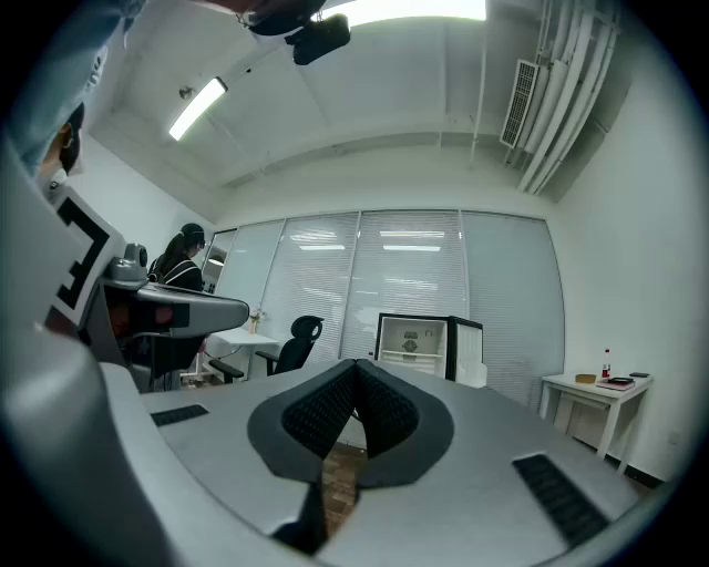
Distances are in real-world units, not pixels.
1. Q: distance between the spot at pixel (439, 164) and the spot at pixel (357, 212)? A rough figure will do. Tell me briefly.
About 1.2 metres.
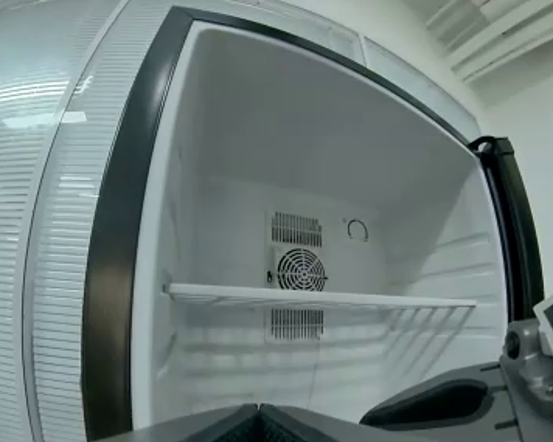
2. Q: distance between the spot at pixel (52, 227) and the spot at pixel (426, 331)? A rough figure will do. Tell me briefly.
About 0.9 metres.
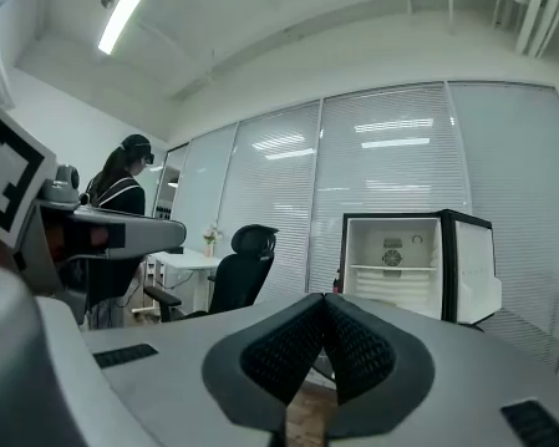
3. Q: distance between the spot at pixel (406, 150) and the spot at pixel (173, 309)? A rough figure will do. Tell me briefly.
About 3.1 metres.
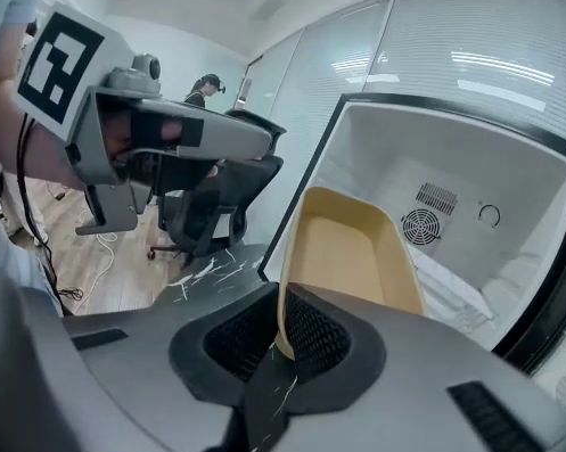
4. Q: distance between the spot at pixel (271, 92) and the spot at pixel (393, 76)? A rough figure will do. Tell me briefly.
About 1.5 metres.
